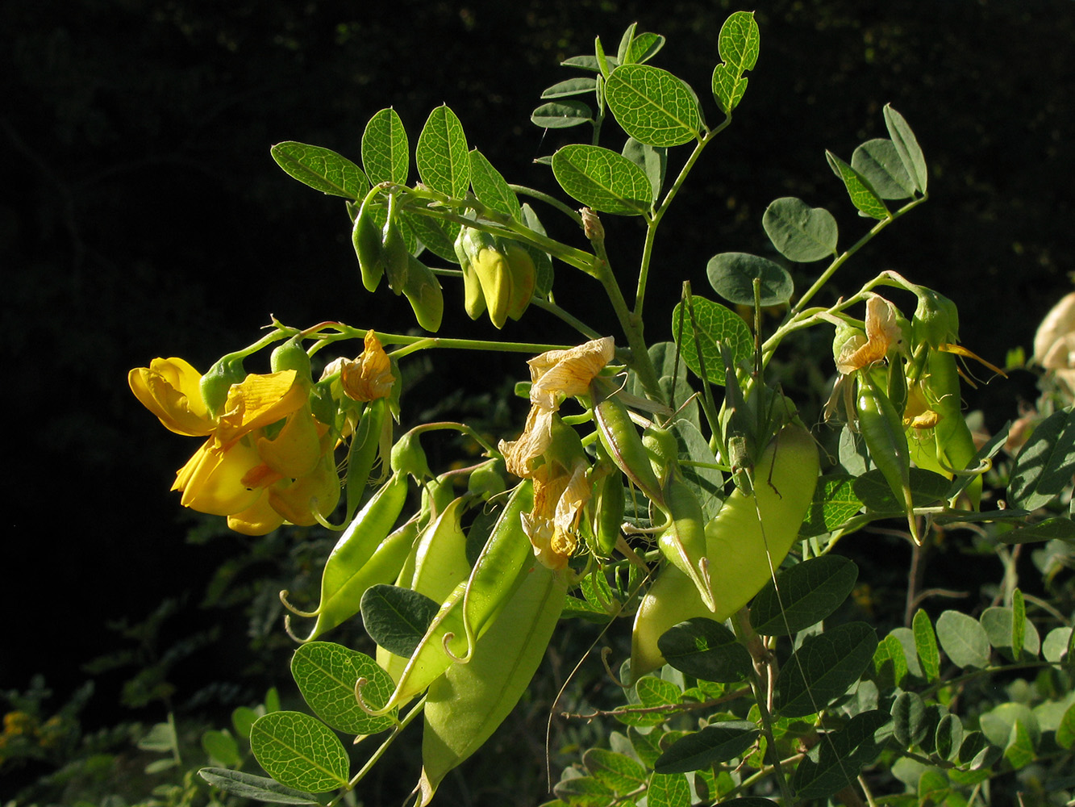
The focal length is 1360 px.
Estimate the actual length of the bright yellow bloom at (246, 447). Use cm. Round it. I'd guess 4 centimetres.
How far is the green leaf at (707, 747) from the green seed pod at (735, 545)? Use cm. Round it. Approximately 4 centimetres.
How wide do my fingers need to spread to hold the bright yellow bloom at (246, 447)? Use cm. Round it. I'd put it at 3 centimetres.
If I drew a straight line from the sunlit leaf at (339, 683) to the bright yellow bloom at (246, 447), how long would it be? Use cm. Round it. Around 5 centimetres, point to point.
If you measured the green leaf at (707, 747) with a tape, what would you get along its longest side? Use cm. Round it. It's 2 centimetres long.
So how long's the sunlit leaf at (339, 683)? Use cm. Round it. Roughly 2 centimetres at its longest.
